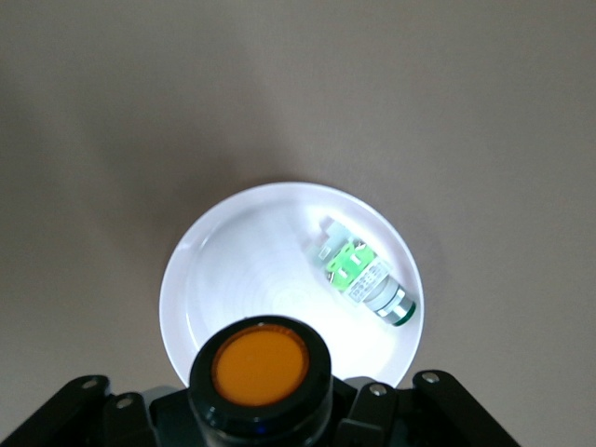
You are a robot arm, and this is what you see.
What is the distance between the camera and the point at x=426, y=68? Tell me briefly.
9.8 inches, roughly.
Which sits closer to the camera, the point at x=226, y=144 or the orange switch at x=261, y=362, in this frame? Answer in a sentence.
The orange switch at x=261, y=362 is closest.
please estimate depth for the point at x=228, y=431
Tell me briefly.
3.4 inches.
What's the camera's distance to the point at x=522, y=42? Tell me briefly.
About 9.8 inches from the camera.
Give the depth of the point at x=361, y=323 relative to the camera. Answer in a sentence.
The camera is 10.5 inches from the point at x=361, y=323.
